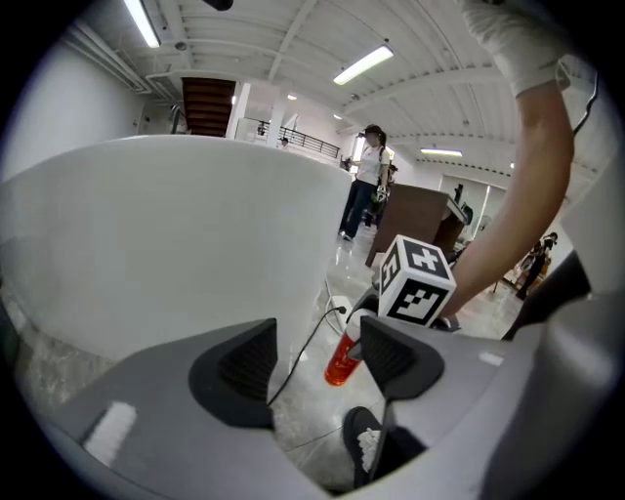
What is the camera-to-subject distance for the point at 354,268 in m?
1.182

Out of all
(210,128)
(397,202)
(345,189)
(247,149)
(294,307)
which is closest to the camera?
(247,149)

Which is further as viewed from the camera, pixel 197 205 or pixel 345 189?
pixel 345 189

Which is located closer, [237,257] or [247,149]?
[247,149]

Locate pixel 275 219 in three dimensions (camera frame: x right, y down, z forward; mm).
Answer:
(-58, -43, 210)

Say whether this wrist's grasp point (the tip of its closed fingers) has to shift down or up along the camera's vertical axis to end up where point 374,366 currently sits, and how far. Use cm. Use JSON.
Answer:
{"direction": "down", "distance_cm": 2.0}

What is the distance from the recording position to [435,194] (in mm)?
739

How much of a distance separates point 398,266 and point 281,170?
0.184 m

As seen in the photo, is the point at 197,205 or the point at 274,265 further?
the point at 274,265

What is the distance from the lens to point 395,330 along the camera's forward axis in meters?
0.065

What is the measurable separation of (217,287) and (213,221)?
11.5cm

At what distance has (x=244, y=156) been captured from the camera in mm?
155

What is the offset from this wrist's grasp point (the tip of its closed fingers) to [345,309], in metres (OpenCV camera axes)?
(0.128, 0.225, 0.530)

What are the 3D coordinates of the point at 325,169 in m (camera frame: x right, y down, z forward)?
(0.015, -0.120, 0.206)

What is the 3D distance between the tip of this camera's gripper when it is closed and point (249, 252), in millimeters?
159

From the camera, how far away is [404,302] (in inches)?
5.16

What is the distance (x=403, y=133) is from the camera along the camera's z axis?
3.031 meters

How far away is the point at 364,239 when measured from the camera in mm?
2139

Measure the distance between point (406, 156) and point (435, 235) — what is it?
513.9 centimetres

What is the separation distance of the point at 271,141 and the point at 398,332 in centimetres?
332.6

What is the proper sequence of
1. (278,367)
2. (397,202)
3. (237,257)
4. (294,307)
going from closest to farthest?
(237,257) < (294,307) < (278,367) < (397,202)

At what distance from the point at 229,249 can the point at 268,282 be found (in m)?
0.092

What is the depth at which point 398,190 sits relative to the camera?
0.966 metres

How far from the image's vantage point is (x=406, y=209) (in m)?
0.926

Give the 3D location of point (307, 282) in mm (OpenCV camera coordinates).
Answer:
(-17, 71, 298)

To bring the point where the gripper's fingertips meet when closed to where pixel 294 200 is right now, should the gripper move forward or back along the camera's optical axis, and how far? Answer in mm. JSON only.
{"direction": "forward", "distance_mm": 99}

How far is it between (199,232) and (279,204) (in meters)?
0.120
